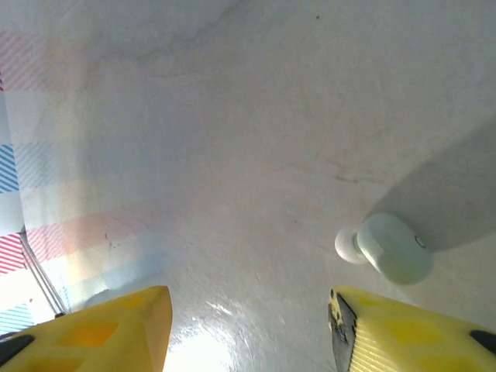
In gripper coordinates, the vertical delta from the gripper's pointing axis to the loose earbud is 0.6 in up.
Moving straight along its axis, the tool tip reaches the level of the loose earbud after 0.3 in.
In the photo, the loose earbud is found to the right of the gripper.
